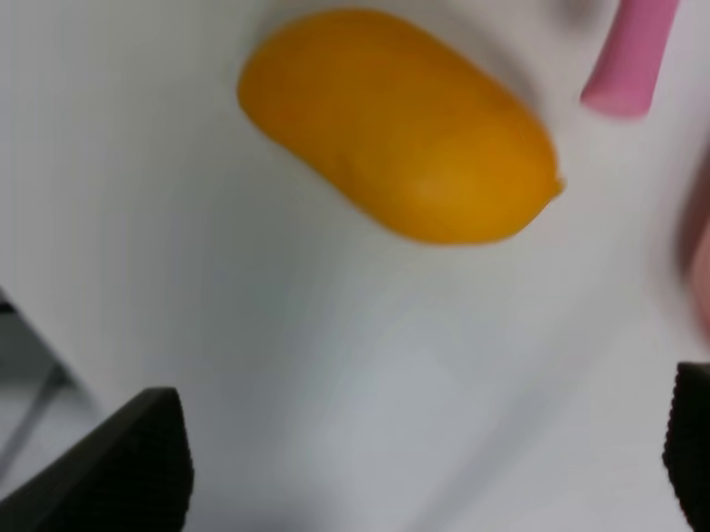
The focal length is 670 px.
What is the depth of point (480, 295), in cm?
31.5
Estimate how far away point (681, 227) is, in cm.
31.4
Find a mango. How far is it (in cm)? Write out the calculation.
Location: (399, 126)
Endpoints: (280, 29), (527, 223)
Apparent size = sqrt((527 - 280)^2 + (223 - 29)^2) = 314 px
Real size: about 12.4 cm
Distance from the camera = focal length * real size / apparent size = 670 * 12.4 / 314 = 26.5 cm
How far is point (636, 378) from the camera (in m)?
0.33
